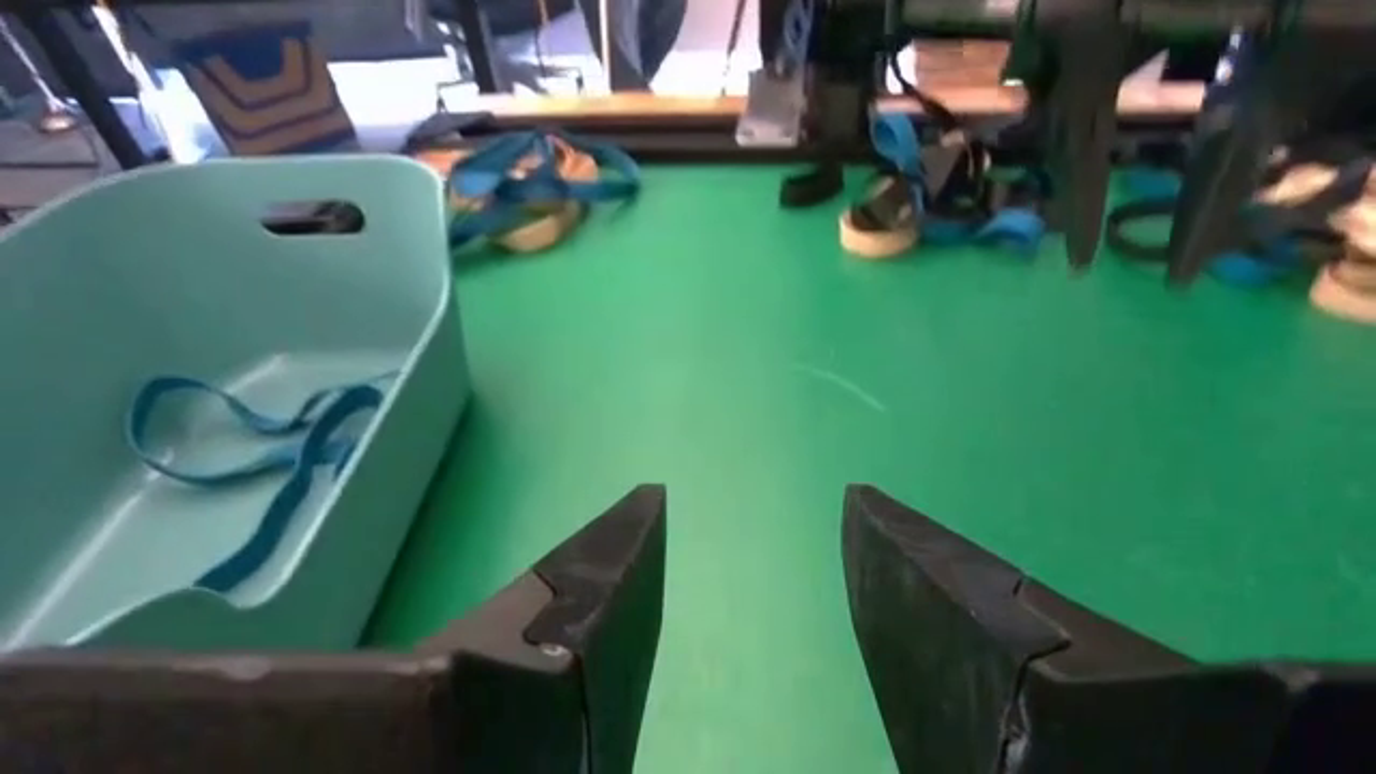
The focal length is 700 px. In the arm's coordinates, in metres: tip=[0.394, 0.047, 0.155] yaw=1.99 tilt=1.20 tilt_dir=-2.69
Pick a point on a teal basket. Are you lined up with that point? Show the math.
Teal basket: at (155, 287)
Where the gripper would land if lowered vertically: below the image
Offset right in the image ≈ -0.298 m
Offset up in the image ≈ 0.233 m
Image right, in the arm's axes = (cos(yaw), sin(yaw)) = (cos(1.99), sin(1.99)) = (-0.407, 0.913)
Image up, in the arm's axes = (-sin(yaw), cos(yaw)) = (-0.913, -0.407)
Move = offset right × image right + offset up × image up = -0.298 × (-0.407, 0.913) + 0.233 × (-0.913, -0.407) = (-0.091, -0.367) m
New position = tip + move = (0.394, 0.047) + (-0.091, -0.367) = (0.303, -0.320) m
Distance to move = √((-0.091)² + (-0.367)²) = 0.378 m
Lined up (within 0.02 m)? 0.378 ≥ 0.02, so no
